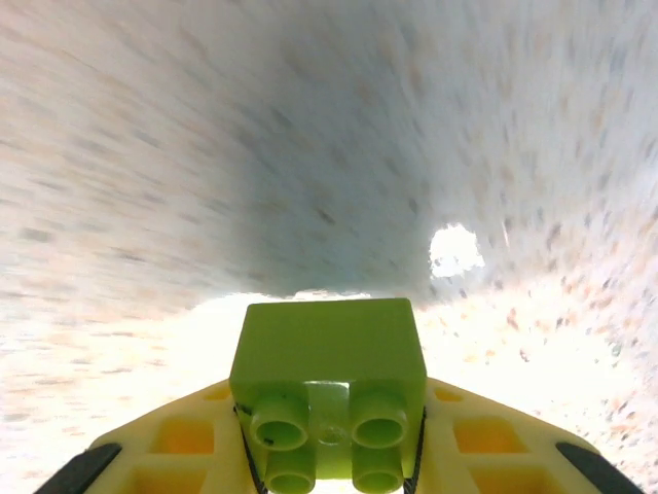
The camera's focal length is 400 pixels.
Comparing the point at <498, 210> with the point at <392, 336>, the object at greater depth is the point at <498, 210>.
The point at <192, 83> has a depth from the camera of 90 mm.
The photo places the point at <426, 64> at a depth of 88 mm.
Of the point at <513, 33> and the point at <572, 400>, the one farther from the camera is the point at <572, 400>.
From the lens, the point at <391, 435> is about 67 mm away.
